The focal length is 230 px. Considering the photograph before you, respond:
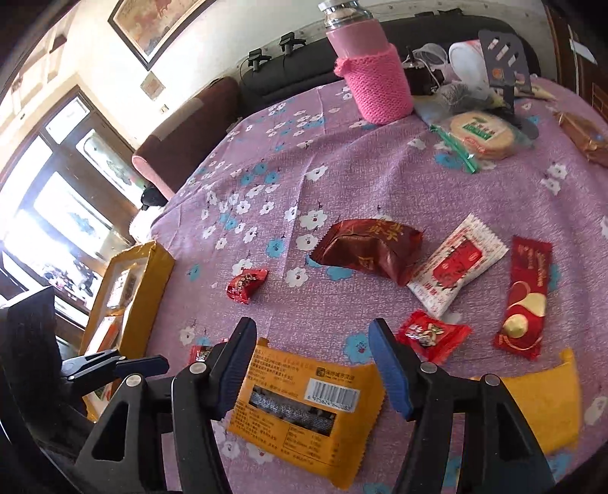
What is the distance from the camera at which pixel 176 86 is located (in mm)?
1482

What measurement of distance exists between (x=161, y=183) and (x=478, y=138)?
1505mm

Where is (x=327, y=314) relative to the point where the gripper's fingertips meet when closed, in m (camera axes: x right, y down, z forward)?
(0.012, 0.002, 0.037)

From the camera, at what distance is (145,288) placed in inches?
10.13

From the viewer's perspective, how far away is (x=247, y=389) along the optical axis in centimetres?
13.8

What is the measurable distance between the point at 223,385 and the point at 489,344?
0.142 m

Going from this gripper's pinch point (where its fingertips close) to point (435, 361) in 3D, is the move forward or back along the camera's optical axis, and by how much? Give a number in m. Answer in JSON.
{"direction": "back", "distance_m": 0.026}

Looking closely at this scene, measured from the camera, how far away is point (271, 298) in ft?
0.643

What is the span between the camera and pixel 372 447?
103 mm

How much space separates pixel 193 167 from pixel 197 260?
51.18 inches

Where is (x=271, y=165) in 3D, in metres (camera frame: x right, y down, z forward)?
(-0.052, -0.131, 0.298)

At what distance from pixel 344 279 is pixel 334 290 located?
0.011 meters

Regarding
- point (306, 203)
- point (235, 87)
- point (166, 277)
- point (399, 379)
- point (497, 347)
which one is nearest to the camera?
point (399, 379)

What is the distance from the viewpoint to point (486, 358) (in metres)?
0.100

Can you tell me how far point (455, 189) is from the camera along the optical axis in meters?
0.164

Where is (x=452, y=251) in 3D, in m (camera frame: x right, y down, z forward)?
(0.094, -0.006, 0.134)

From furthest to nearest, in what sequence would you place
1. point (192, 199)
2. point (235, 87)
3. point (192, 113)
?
1. point (235, 87)
2. point (192, 113)
3. point (192, 199)

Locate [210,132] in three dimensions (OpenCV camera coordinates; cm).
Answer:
(-67.2, -87.1, 130.4)

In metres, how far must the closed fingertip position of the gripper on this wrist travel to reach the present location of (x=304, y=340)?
0.040

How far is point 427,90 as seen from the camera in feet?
0.815

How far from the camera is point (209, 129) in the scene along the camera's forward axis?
1291 mm

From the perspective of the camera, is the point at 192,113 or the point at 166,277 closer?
the point at 166,277

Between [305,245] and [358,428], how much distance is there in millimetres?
154

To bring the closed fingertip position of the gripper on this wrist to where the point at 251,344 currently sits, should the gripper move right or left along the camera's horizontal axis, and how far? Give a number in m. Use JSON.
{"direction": "left", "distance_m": 0.029}

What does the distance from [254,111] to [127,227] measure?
8.004ft

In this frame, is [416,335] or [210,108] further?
[210,108]

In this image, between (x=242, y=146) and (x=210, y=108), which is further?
(x=210, y=108)
